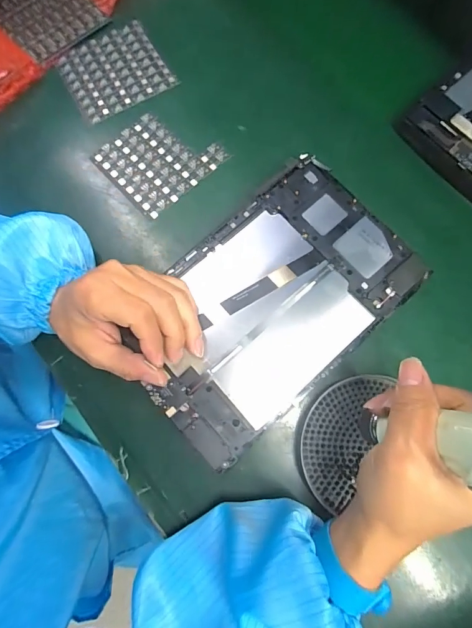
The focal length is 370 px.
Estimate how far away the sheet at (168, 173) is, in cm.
36.5
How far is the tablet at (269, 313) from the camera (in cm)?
30.9
